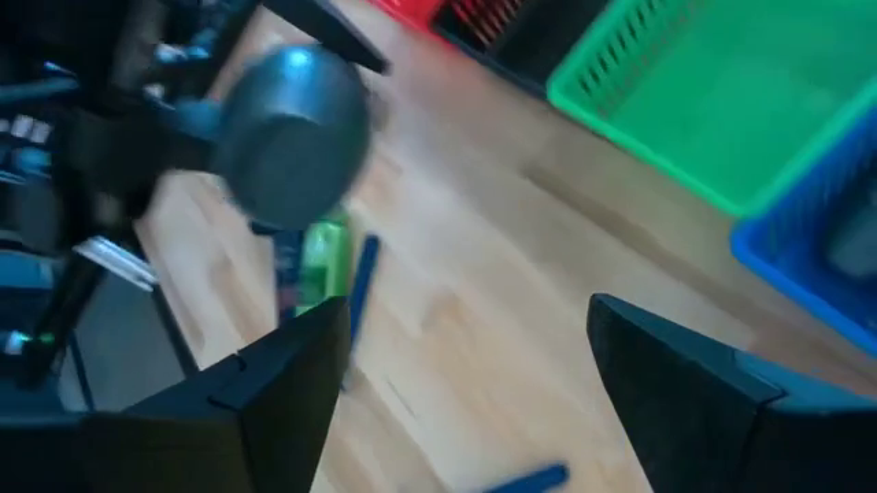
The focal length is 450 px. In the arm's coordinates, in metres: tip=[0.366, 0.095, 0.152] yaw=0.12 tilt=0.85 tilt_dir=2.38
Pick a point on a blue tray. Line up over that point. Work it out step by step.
Blue tray: at (774, 240)
Going straight down, the gripper lands at: (633, 345)
Error right in the picture: about 0.065 m
Error up in the picture: about 0.039 m
Picture right, in the arm's axes = (cos(yaw), sin(yaw)) = (cos(0.12), sin(0.12)) = (0.993, 0.120)
Picture up, in the arm's axes = (-sin(yaw), cos(yaw)) = (-0.120, 0.993)
Move = error right * picture right + error up * picture up = 0.065 * (0.993, 0.120) + 0.039 * (-0.120, 0.993) = (0.060, 0.047) m
New position = tip + move = (0.366, 0.095) + (0.060, 0.047) = (0.426, 0.142) m
Distance to move = sqrt(0.060^2 + 0.047^2) = 0.076 m
Already lined up (within 0.02 m)? 0.076 >= 0.02, so no
